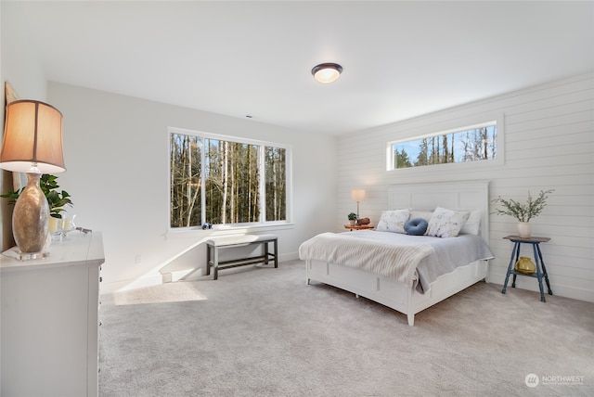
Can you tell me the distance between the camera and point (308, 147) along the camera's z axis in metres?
5.66

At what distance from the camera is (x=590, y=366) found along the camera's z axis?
1.91 metres

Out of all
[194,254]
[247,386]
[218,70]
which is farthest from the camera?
[194,254]

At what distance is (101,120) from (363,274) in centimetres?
375

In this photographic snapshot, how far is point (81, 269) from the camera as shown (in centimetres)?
131

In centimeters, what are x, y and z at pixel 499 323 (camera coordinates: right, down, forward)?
(193, 119, 258)

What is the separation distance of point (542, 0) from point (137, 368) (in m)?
3.93

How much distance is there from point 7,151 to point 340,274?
3.02 m

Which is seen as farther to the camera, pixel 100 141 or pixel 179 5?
pixel 100 141

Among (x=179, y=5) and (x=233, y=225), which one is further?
(x=233, y=225)

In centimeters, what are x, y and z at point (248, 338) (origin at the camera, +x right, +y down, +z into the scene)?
(-42, 121, 235)

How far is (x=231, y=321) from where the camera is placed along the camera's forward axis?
267 cm

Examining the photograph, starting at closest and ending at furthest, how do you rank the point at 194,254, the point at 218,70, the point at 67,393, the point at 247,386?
the point at 67,393 < the point at 247,386 < the point at 218,70 < the point at 194,254

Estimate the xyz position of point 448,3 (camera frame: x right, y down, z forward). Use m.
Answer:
(1.09, -1.41, 1.96)

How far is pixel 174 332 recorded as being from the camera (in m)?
2.46

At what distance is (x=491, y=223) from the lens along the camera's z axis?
3.83 m

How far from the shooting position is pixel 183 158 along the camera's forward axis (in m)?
4.22

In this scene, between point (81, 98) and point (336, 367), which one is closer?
point (336, 367)

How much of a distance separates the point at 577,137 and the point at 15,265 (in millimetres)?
5034

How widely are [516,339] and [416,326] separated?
78 centimetres

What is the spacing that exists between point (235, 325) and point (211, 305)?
0.61m

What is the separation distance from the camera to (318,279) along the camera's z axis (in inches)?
143

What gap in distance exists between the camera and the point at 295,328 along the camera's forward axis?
8.25ft
